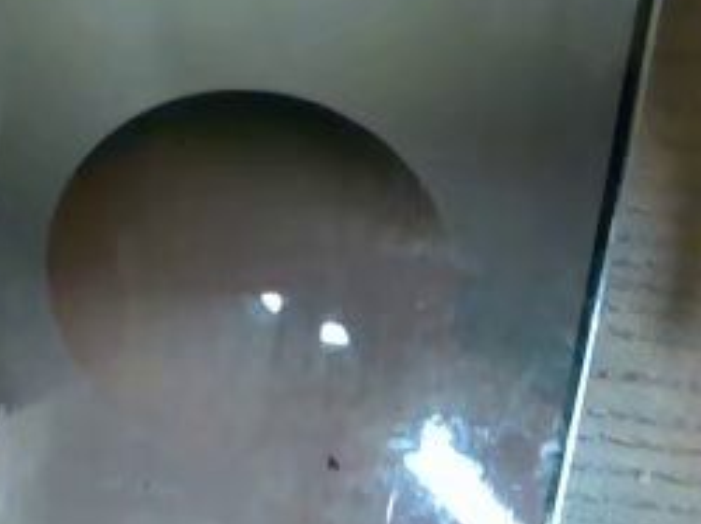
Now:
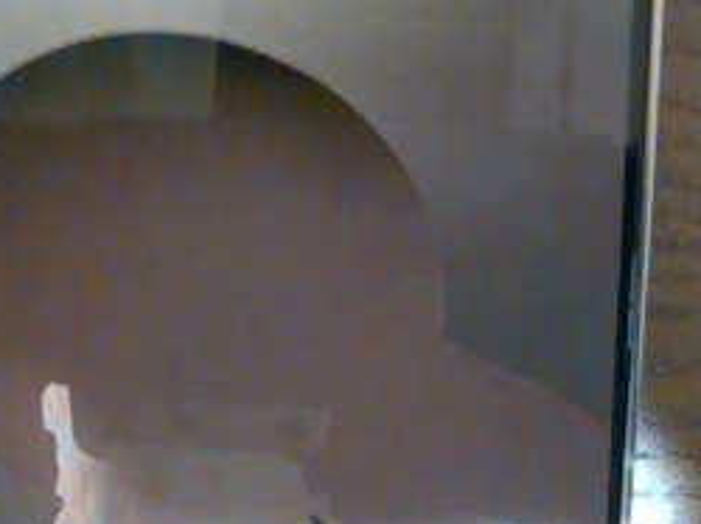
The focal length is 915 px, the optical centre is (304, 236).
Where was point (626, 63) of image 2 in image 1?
[606, 148]
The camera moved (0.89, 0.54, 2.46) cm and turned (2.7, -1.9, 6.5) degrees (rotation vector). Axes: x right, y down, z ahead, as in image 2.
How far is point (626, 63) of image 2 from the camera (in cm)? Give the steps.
In image 1: (606, 148)
Lens distortion: small
Corrected for the turn = (606, 148) rotated by (-2.7, 1.9, -6.5) degrees = (629, 155)
Parallax in y = 155 - 63 = 92 px
Pixels from centre = 155 - 236 = -81 px
Depth = (focal length * move down - pixels from centre * move ahead) / parallax = (915 * 0.54 - (-81) * 2.46) / 92 = (494.1 - (-199.26)) / 92 = 693.36 / 92 = 7.5 cm
